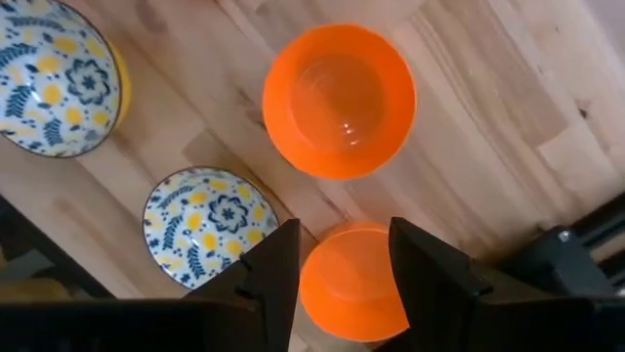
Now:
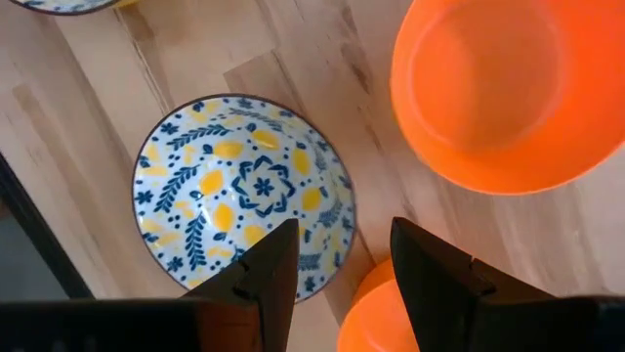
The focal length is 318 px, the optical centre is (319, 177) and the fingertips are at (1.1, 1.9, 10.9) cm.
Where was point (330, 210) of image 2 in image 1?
[270, 216]
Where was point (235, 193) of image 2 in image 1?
[212, 223]
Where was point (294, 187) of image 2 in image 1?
[246, 208]
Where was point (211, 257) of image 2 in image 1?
[208, 268]
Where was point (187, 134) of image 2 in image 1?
[167, 198]
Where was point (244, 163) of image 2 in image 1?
[211, 203]
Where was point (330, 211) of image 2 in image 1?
[270, 217]
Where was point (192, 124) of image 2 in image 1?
[168, 191]
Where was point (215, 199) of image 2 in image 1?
[200, 231]
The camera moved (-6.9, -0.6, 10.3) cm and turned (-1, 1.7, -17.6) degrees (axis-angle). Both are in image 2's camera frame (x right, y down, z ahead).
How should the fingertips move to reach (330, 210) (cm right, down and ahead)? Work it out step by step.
In image 1: (270, 216)
Lens distortion: small
Corrected for the turn = (270, 216) rotated by (1, -1.7, 17.6) degrees = (252, 193)
Disparity in x = 252 - 330 = -78 px
Pixels from centre = 252 - 319 = -67 px
Depth = (focal length * move right - pixels from centre * move ahead) / disparity = (318 * (-6.9) - (-67) * 10.3) / (-78) = (-2194.2 - (-690.1)) / (-78) = -1504.1 / (-78) = 19.3 cm
Right of the camera = (x - centre x) * depth / focal length = (330 - 319) * 19.3 / 318 = 0.7 cm
Down from the camera = (y - centre y) * depth / focal length = (210 - 177) * 19.3 / 318 = 2.0 cm
From the fingertips = (right, down, depth) - fingertips = (0.7, 2.0, 19.3) - (1.1, 1.9, 10.9) = (-0.4, 0.1, 8.4) cm
Is that point where the fingertips would close? no
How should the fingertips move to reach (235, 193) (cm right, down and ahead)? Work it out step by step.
In image 1: (212, 223)
Lens distortion: small
Corrected for the turn = (212, 223) rotated by (1, -1.7, 17.6) degrees = (194, 182)
Disparity in x = 194 - 235 = -41 px
Pixels from centre = 194 - 319 = -125 px
Depth = (focal length * move right - pixels from centre * move ahead) / disparity = (318 * (-6.9) - (-125) * 10.3) / (-41) = (-2194.2 - (-1287.5)) / (-41) = -906.7 / (-41) = 22.1 cm
Right of the camera = (x - centre x) * depth / focal length = (235 - 319) * 22.1 / 318 = -5.8 cm
Down from the camera = (y - centre y) * depth / focal length = (193 - 177) * 22.1 / 318 = 1.1 cm
From the fingertips = (right, down, depth) - fingertips = (-5.8, 1.1, 22.1) - (1.1, 1.9, 10.9) = (-6.9, -0.8, 11.2) cm
Is that point where the fingertips would close? no
